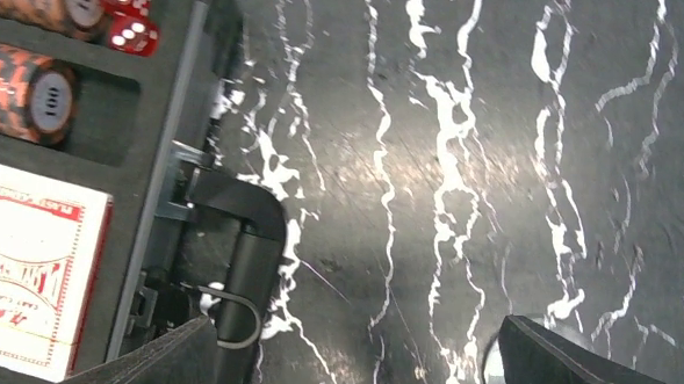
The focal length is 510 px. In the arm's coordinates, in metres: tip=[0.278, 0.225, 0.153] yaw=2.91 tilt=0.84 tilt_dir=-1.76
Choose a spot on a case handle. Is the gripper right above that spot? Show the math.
Case handle: at (243, 263)
Going straight down, the gripper lands at: (370, 287)
Gap right in the picture ≈ -0.066 m
Gap up in the picture ≈ 0.014 m
Picture right, in the arm's axes = (cos(yaw), sin(yaw)) = (cos(2.91), sin(2.91)) = (-0.973, 0.230)
Picture up, in the arm's axes = (-sin(yaw), cos(yaw)) = (-0.230, -0.973)
Move = gap right × picture right + gap up × picture up = -0.066 × (-0.973, 0.230) + 0.014 × (-0.230, -0.973) = (0.061, -0.029) m
Goal = tip + move = (0.278, 0.225) + (0.061, -0.029) = (0.339, 0.196) m
Distance to move = √(0.061² + (-0.029)²) = 0.068 m
Lined up (within 0.02 m)? 0.068 ≥ 0.02, so no
